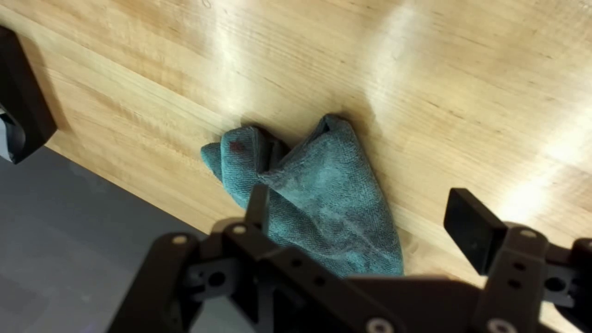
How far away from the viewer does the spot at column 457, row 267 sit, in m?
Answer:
0.326 meters
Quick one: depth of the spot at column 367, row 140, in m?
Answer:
0.270 meters
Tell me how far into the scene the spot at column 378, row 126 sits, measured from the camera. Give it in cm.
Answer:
25.8 centimeters
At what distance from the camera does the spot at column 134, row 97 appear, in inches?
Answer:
13.7 inches
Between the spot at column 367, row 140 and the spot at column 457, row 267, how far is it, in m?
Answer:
0.163 meters
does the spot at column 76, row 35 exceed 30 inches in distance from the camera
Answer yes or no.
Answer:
No
